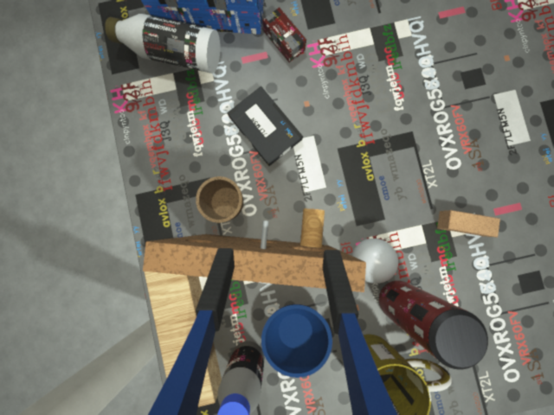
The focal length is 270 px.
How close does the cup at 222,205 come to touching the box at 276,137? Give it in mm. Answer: 53 millimetres
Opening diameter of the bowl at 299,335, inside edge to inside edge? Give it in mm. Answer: 78 millimetres
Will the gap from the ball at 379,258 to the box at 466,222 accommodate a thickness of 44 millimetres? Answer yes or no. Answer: Yes
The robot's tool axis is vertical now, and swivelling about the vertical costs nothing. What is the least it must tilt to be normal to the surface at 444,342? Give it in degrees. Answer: 0 deg
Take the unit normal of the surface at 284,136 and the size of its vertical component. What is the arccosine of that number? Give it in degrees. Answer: 0 deg
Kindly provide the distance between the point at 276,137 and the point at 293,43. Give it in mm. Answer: 130 millimetres
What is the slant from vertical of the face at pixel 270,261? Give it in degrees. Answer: 90 deg
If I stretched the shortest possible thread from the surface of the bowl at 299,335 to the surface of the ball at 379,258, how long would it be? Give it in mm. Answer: 68 millimetres
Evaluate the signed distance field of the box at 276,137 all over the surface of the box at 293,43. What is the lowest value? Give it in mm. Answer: 58 millimetres
